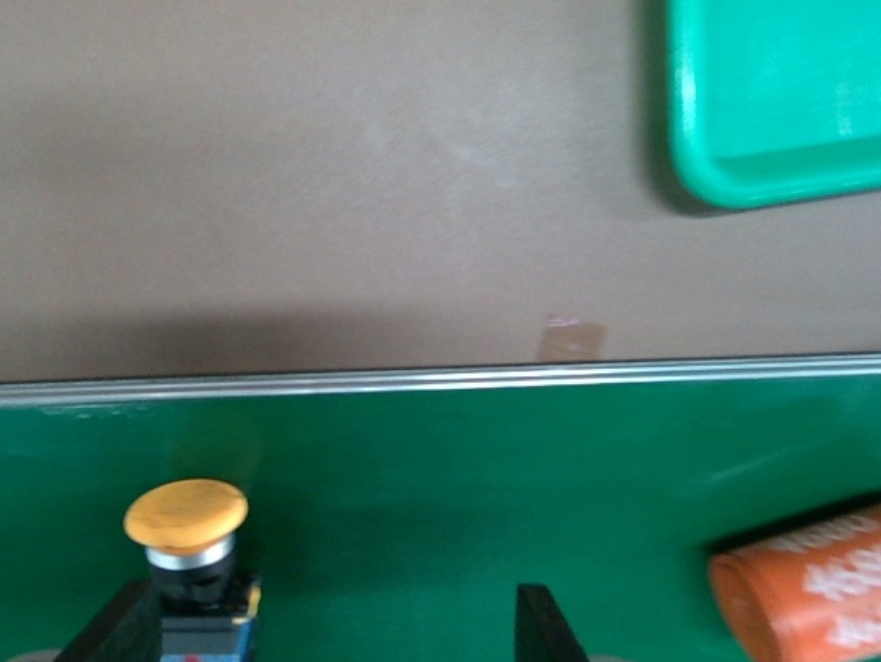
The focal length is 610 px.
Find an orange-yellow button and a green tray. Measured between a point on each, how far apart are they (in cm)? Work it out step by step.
Orange-yellow button: pixel (182, 516), depth: about 20.3 cm
Green tray: pixel (775, 79), depth: about 25.9 cm
Gap across the image: about 29.5 cm
Depth gap = 25.9 - 20.3 = 5.6 cm
Straight-line distance = sqrt(gap across the image^2 + depth gap^2) = sqrt(29.5^2 + 5.6^2) = 30.0 cm
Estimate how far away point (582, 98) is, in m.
0.26
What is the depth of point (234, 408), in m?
0.22
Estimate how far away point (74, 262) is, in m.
0.27
